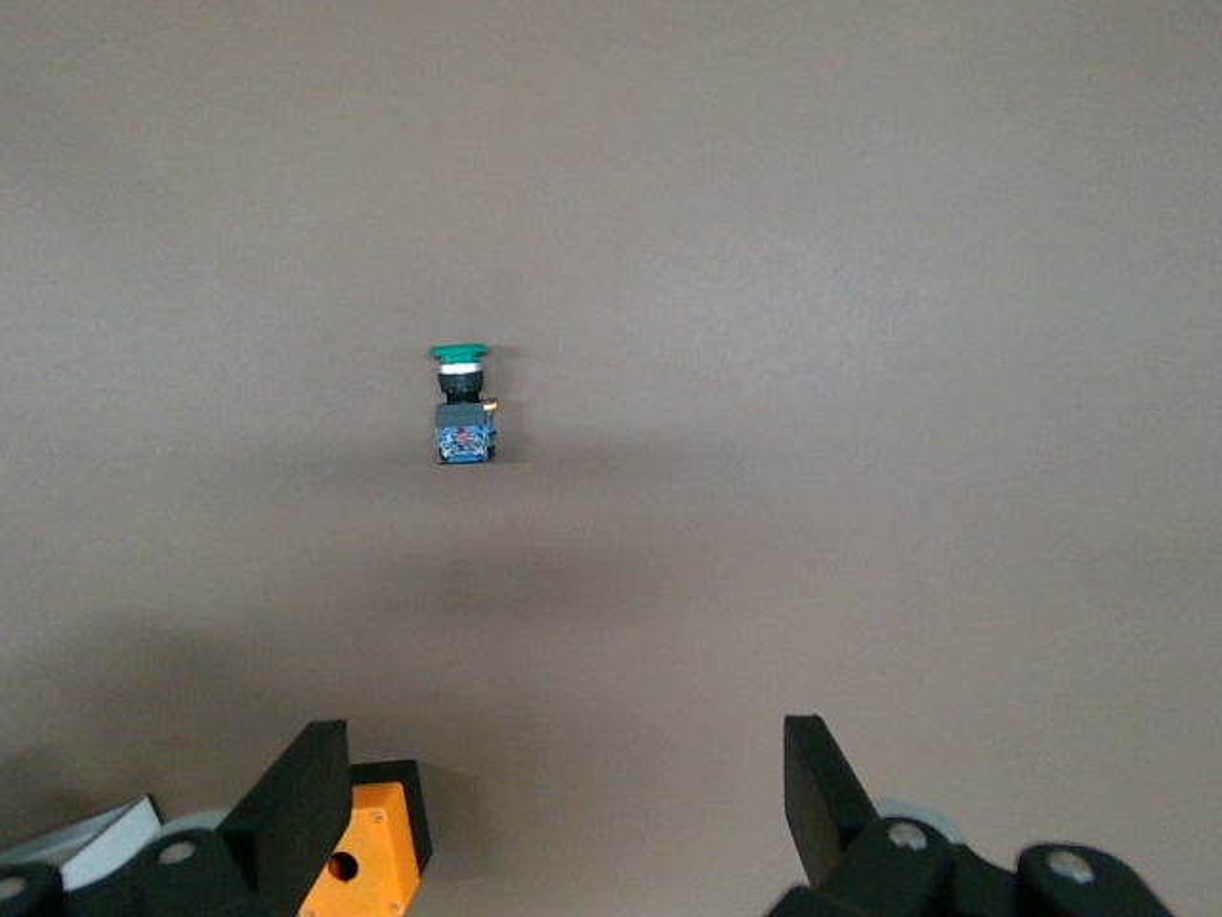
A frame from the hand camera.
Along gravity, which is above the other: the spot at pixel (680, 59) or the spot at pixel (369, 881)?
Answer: the spot at pixel (369, 881)
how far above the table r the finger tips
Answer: 34.9 cm
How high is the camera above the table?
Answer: 50.3 cm
